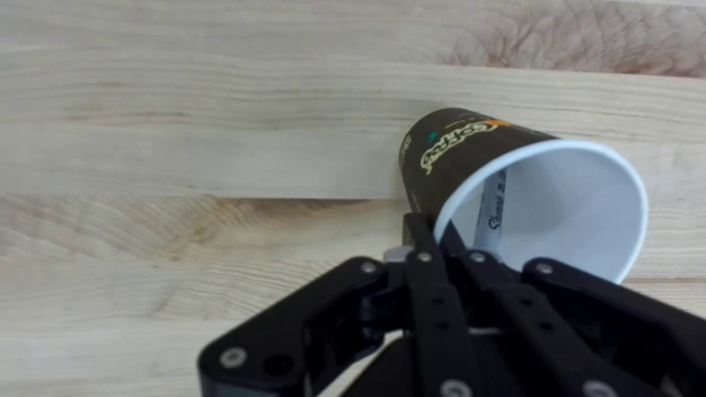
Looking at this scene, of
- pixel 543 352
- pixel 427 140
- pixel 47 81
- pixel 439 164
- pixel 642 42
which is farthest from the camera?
pixel 642 42

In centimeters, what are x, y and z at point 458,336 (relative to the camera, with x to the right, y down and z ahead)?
(2.2, 2.9, 8.5)

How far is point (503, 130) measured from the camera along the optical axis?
16.6 centimetres

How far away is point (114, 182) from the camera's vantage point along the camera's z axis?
0.248m

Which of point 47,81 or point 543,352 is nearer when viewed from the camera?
point 543,352

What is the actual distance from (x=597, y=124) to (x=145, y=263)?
30.9 cm

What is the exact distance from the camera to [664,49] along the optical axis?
0.848 ft

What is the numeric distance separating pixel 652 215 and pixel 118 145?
358 mm

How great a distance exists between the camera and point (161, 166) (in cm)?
24.8

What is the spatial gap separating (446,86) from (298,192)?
0.115 m

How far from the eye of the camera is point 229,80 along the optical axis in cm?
23.9

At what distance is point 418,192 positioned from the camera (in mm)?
185

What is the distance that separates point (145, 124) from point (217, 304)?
124mm

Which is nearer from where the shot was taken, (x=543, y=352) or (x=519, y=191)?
(x=543, y=352)

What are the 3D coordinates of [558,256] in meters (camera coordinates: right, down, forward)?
(0.095, 0.026, 0.190)

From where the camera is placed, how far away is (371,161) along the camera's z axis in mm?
260

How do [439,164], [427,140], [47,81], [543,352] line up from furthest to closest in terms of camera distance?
[47,81] → [427,140] → [439,164] → [543,352]

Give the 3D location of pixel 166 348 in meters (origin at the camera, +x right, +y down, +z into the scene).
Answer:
(-0.130, 0.101, 0.278)

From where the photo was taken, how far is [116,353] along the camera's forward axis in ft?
0.903

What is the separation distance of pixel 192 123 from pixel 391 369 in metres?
0.207

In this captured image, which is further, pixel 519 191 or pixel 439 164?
pixel 519 191

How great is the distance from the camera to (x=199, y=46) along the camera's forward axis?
0.766 feet

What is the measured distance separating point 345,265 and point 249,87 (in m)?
0.160
